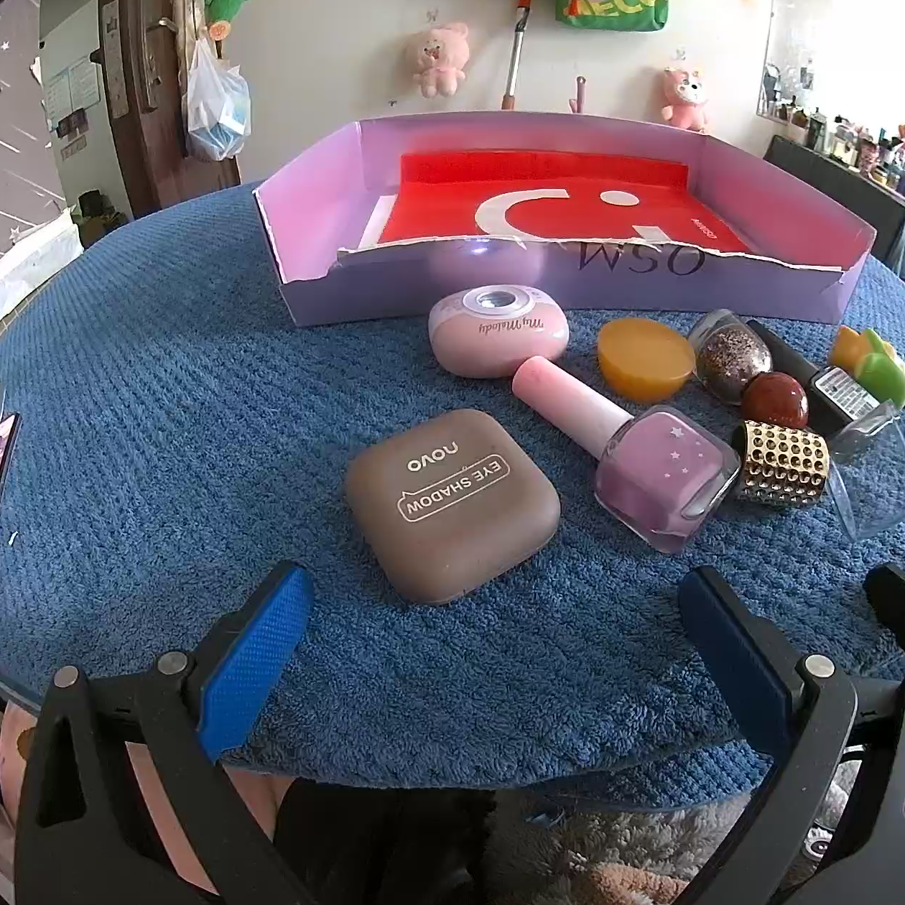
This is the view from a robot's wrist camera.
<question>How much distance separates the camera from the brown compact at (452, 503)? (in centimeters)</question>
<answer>10.8cm</answer>
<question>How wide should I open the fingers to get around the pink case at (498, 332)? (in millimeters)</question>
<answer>50mm</answer>
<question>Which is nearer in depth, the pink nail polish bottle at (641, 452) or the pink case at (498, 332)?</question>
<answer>The pink nail polish bottle</answer>
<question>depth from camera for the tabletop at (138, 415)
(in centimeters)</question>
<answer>15.2cm</answer>
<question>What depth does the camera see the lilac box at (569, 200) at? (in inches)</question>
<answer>12.0in</answer>
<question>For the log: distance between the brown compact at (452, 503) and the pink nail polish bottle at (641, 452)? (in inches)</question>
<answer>2.1in</answer>
